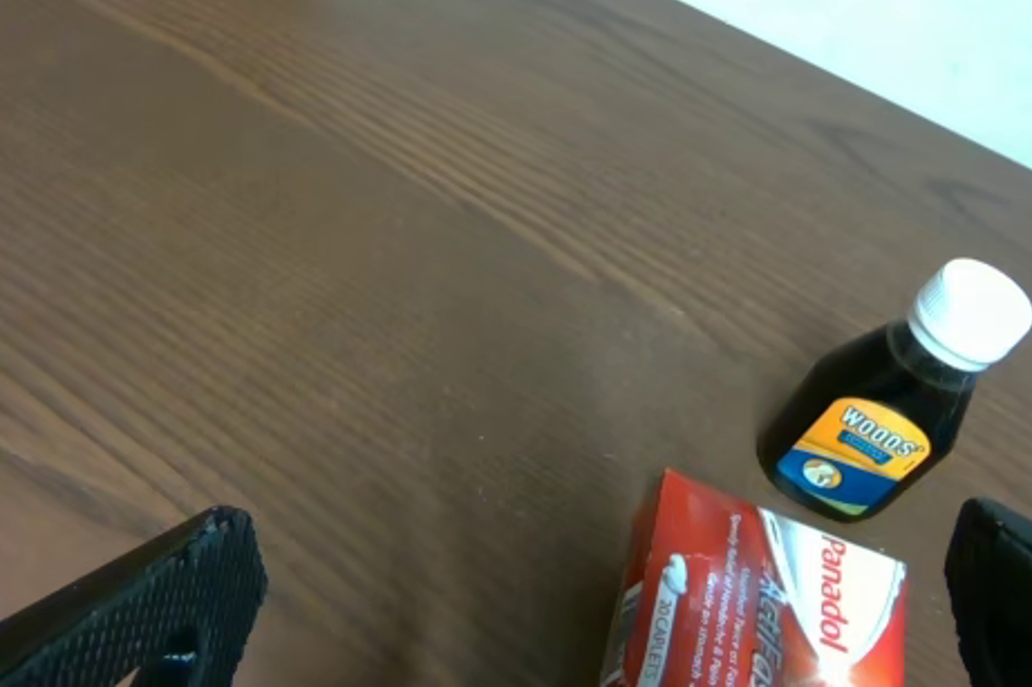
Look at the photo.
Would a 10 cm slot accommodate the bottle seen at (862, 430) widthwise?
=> Yes
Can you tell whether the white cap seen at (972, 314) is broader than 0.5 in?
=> Yes
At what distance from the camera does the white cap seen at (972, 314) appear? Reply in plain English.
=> Along the camera's viewing axis, the white cap seen at (972, 314) is 21.3 cm out.
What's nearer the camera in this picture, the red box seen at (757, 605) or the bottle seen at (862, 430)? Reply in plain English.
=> Between the bottle seen at (862, 430) and the red box seen at (757, 605), the nearer to the camera turns out to be the red box.
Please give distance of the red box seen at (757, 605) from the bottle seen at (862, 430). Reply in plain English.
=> The estimated distance from the bottle seen at (862, 430) to the red box seen at (757, 605) is 7.1 cm.
